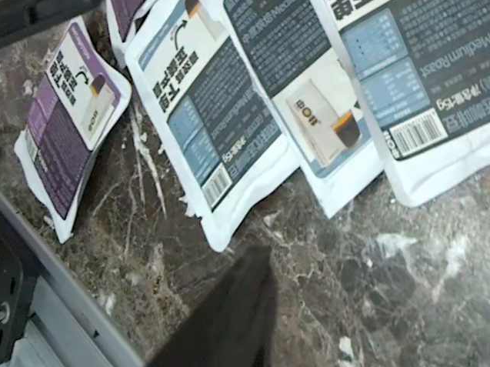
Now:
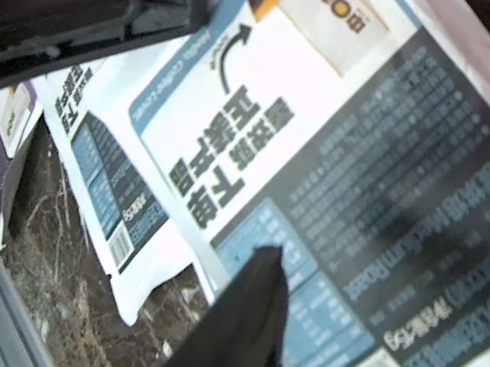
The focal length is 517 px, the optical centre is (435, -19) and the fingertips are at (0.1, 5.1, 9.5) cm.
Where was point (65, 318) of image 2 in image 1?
[135, 283]
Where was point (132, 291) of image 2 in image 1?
[225, 220]
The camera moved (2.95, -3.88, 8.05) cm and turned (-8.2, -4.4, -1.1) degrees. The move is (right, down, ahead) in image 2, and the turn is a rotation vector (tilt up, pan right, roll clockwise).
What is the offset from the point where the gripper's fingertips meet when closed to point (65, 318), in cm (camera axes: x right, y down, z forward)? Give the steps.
Same point in image 1: (135, 283)
Lens distortion: small
With the camera's turn undone = (135, 283) rotated by (8.2, 4.4, 1.1) degrees = (199, 177)
Parallax in y = 177 - 318 = -141 px
Pixels from centre = 177 - (-19) = 196 px
Depth = (focal length * move down - pixels from centre * move ahead) / parallax = (517 * (-3.88) - 196 * 8.05) / (-141) = (-2005.96 - 1577.8) / (-141) = -3583.76 / (-141) = 25.4 cm
Right of the camera: about -18.2 cm
Down from the camera: about 15.4 cm
Offset = (right, down, depth) - fingertips = (-18.2, 15.4, 25.4) - (0.1, 5.1, 9.5) = (-18.3, 10.3, 15.9) cm
Between the fingers? no
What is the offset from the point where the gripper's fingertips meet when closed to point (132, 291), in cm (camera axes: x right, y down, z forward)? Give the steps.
Same point in image 1: (225, 220)
Lens distortion: small
With the camera's turn undone = (225, 220) rotated by (8.2, 4.4, 1.1) degrees = (276, 127)
Parallax in y = 127 - 291 = -164 px
Pixels from centre = 127 - (-19) = 146 px
Depth = (focal length * move down - pixels from centre * move ahead) / parallax = (517 * (-3.88) - 146 * 8.05) / (-164) = (-2005.96 - 1175.3) / (-164) = -3181.26 / (-164) = 19.4 cm
Right of the camera: about -11.4 cm
Down from the camera: about 10.8 cm
Offset = (right, down, depth) - fingertips = (-11.4, 10.8, 19.4) - (0.1, 5.1, 9.5) = (-11.5, 5.7, 9.9) cm
Between the fingers? no
